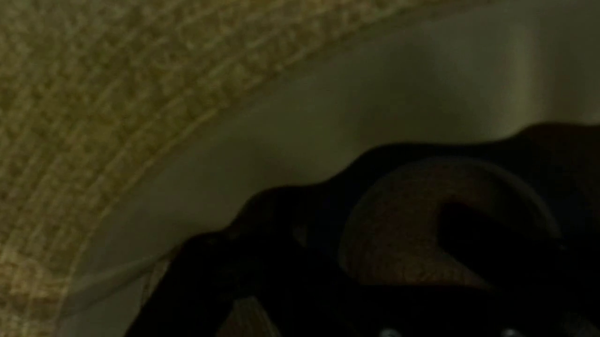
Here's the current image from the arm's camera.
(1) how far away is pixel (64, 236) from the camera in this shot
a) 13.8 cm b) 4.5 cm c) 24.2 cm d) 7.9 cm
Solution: d) 7.9 cm
